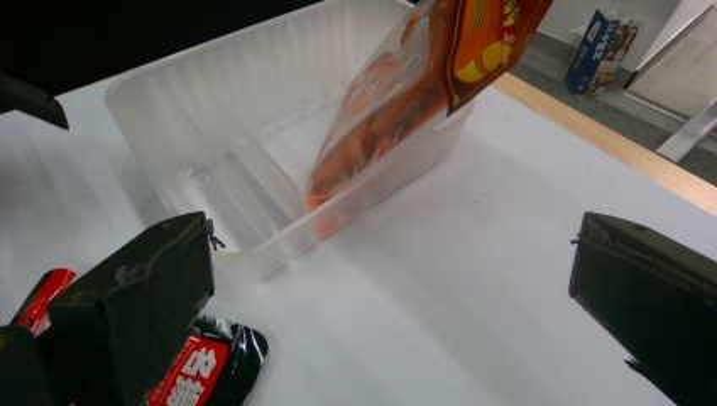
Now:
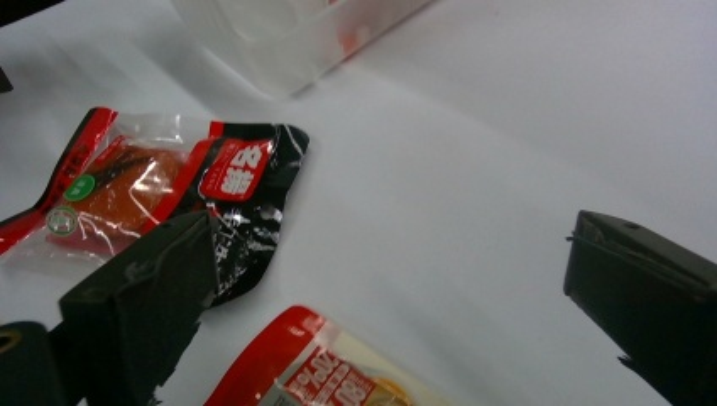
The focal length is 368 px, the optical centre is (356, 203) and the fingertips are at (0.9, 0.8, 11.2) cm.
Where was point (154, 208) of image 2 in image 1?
out of view
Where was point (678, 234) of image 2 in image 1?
out of view
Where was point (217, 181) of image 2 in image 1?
[164, 392]
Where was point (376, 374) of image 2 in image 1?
out of view
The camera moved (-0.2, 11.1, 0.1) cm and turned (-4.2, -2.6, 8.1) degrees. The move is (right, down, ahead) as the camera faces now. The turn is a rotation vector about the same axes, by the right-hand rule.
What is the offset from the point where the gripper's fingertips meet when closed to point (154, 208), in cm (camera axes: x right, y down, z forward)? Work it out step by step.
In image 1: out of view, so can't triangulate
Depth: about 19.3 cm
Right of the camera = (x - centre x) * depth / focal length = (154 - 356) * 19.3 / 368 = -10.6 cm
Down from the camera = (y - centre y) * depth / focal length = (208 - 203) * 19.3 / 368 = 0.3 cm
Offset = (right, down, depth) - fingertips = (-10.6, 0.3, 19.3) - (0.9, 0.8, 11.2) = (-11.5, -0.5, 8.1) cm
Between the fingers? no
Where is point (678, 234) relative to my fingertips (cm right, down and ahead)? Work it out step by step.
In image 1: out of view, so can't triangulate
Depth: about 17.1 cm
Right of the camera = (x - centre x) * depth / focal length = (678 - 356) * 17.1 / 368 = 15.0 cm
Down from the camera = (y - centre y) * depth / focal length = (234 - 203) * 17.1 / 368 = 1.4 cm
Offset = (right, down, depth) - fingertips = (15.0, 1.4, 17.1) - (0.9, 0.8, 11.2) = (14.1, 0.6, 5.9) cm
Between the fingers? no
